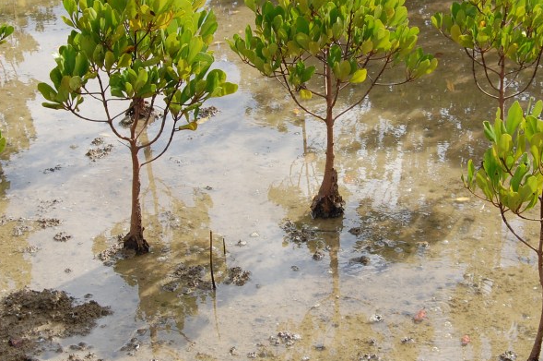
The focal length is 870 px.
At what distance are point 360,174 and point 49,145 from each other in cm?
277

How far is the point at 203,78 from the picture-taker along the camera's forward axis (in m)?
5.76

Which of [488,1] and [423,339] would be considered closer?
[423,339]

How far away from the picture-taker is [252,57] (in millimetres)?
5912

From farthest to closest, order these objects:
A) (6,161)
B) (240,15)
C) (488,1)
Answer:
(240,15), (6,161), (488,1)

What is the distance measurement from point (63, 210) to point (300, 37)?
2.35 m

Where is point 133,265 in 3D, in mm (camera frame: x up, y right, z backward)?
(-576, -941, -5996)

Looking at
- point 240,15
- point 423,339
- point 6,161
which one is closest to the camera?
point 423,339

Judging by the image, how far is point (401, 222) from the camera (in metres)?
6.30

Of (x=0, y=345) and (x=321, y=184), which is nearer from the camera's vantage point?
(x=0, y=345)

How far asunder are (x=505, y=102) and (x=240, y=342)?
3.94 metres

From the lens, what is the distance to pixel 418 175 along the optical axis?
22.6ft

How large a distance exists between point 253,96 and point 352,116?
3.64ft

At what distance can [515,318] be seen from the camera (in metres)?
5.20

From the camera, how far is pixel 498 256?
19.1 feet

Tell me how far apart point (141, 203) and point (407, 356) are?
277cm

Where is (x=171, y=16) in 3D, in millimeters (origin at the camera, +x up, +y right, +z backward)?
(1056, -646, -5581)

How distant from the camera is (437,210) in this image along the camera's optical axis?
6402 mm

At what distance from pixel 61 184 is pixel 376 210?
2.54 metres

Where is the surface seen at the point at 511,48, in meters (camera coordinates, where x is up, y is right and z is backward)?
(0.93, 1.69, -6.05)

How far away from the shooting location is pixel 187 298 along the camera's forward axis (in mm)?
5608

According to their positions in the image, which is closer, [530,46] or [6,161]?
[530,46]

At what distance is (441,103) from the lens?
8.06 metres
